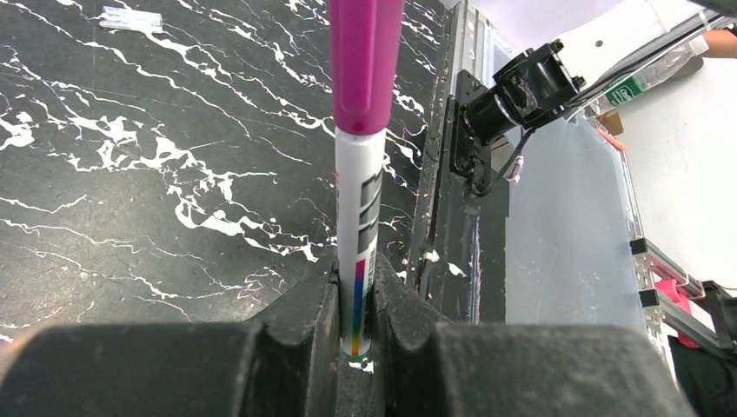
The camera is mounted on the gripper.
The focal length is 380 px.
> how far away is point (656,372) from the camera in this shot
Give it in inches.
1.2 inches
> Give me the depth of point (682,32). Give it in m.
0.520 meters
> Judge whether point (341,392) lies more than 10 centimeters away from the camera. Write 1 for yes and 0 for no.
1
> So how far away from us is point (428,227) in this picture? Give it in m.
0.421 meters
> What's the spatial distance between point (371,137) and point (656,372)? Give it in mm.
54 millimeters
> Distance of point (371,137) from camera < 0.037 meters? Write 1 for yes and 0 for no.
0
